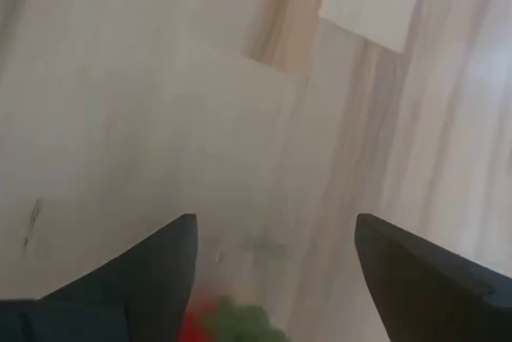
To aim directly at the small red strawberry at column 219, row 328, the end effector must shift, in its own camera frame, down.
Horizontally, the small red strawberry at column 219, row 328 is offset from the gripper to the left.
